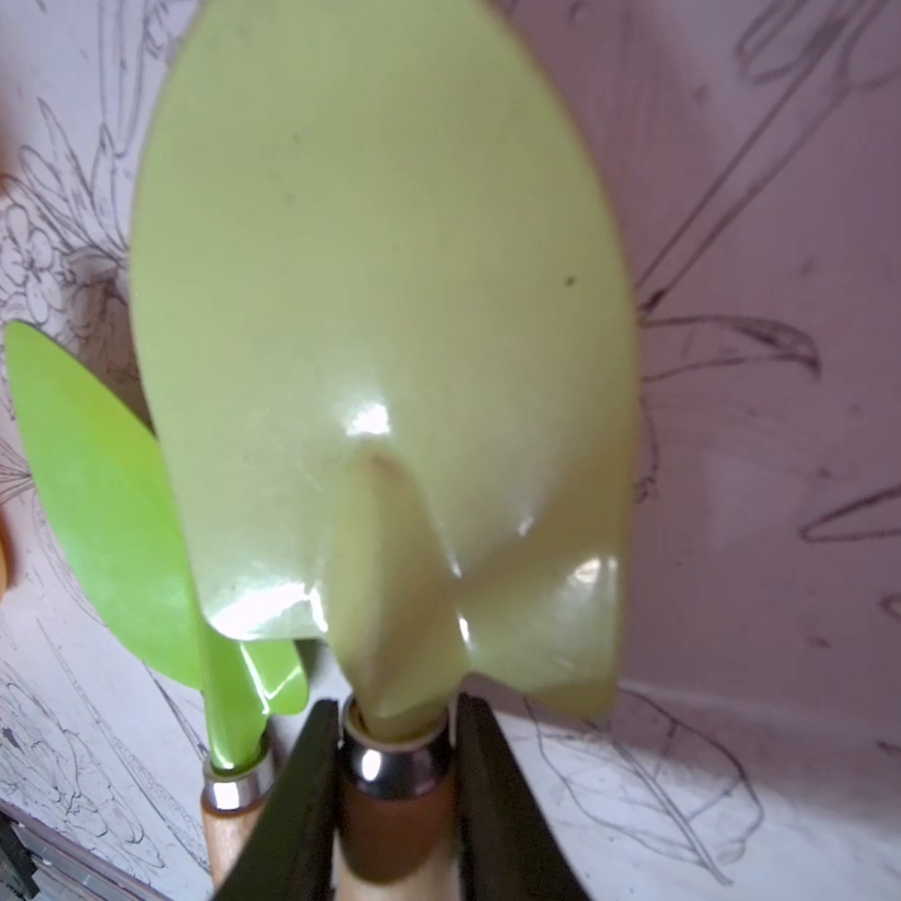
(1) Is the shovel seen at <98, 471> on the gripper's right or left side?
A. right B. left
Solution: B
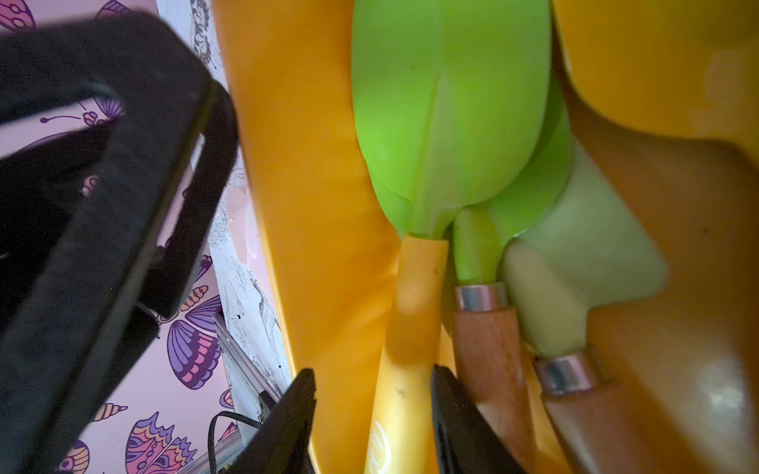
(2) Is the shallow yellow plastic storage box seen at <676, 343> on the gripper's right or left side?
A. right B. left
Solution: A
